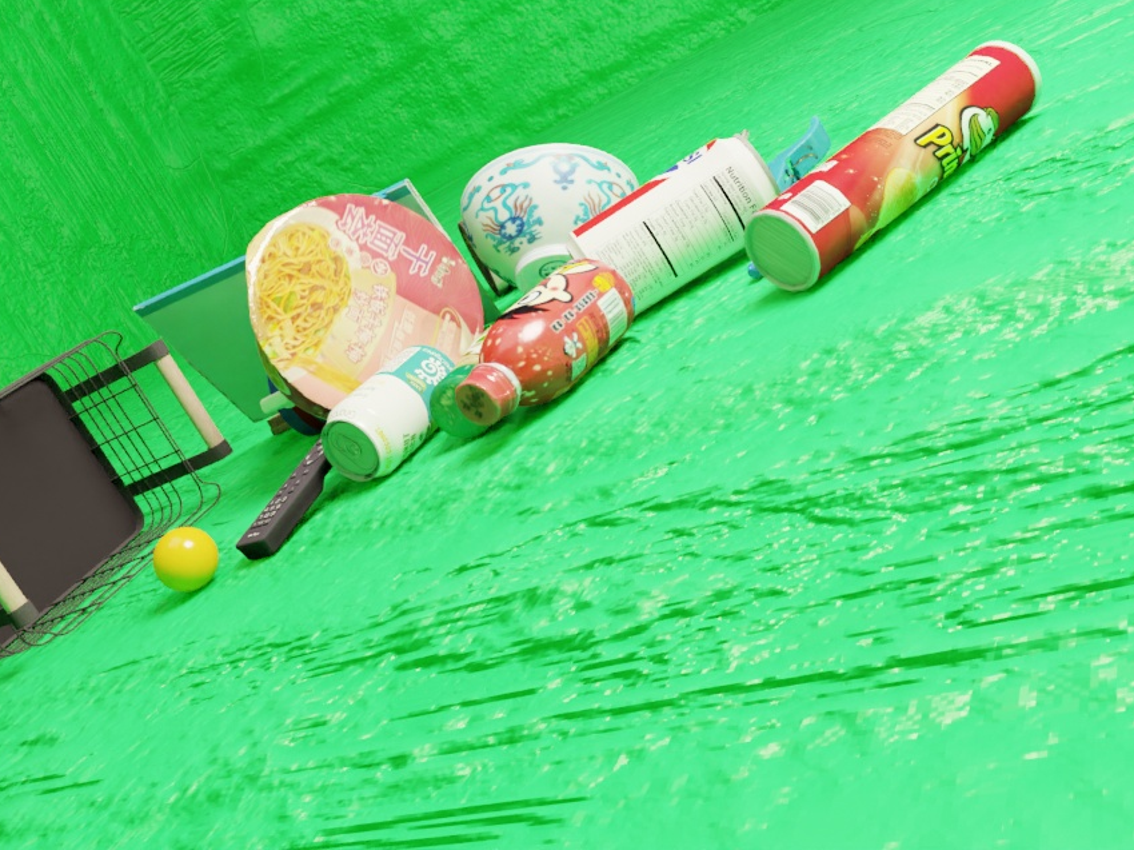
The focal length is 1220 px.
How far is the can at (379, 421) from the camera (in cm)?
80.0
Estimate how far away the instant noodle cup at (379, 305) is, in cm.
91.9
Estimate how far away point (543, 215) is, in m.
0.924
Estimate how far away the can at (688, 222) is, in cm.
80.3
